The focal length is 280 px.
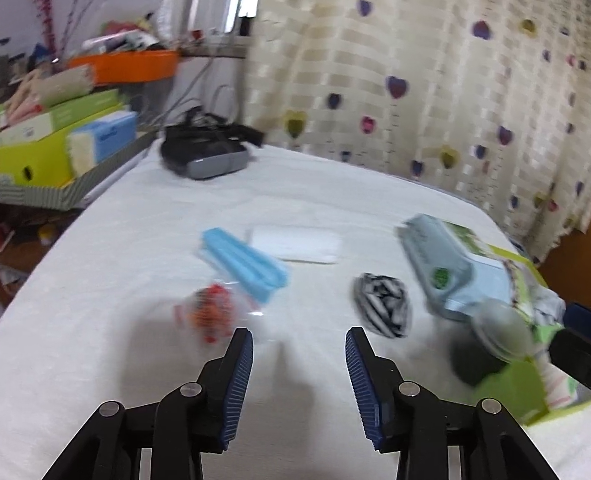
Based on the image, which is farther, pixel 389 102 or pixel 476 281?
pixel 389 102

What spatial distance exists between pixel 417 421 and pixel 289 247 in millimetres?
237

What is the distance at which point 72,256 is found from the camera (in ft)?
0.761

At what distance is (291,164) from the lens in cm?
51.2

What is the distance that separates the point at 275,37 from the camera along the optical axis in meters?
0.490

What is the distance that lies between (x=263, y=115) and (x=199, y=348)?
55.3 cm

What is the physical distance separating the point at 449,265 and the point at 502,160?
793 millimetres

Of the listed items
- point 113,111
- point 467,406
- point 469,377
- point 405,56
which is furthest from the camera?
point 405,56

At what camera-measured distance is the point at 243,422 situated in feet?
0.505

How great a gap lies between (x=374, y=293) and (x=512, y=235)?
3.281 ft

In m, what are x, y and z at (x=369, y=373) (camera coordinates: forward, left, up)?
(0.083, -0.024, -0.043)

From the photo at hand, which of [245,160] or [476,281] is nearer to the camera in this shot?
[476,281]

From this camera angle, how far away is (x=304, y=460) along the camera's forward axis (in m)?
0.139

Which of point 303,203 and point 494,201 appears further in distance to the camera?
point 494,201

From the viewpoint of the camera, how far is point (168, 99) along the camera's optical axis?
69.1 centimetres

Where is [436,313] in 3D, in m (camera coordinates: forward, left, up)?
(0.272, -0.153, -0.077)

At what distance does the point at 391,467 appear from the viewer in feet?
0.452

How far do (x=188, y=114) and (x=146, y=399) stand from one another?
0.376m

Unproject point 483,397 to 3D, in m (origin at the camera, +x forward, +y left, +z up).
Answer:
(0.165, -0.154, -0.124)

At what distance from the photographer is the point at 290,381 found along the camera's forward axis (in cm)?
18.7

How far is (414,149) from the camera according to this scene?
697 mm

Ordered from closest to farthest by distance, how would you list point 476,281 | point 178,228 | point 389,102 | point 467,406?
1. point 467,406
2. point 476,281
3. point 178,228
4. point 389,102

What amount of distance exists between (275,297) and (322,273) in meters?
0.062
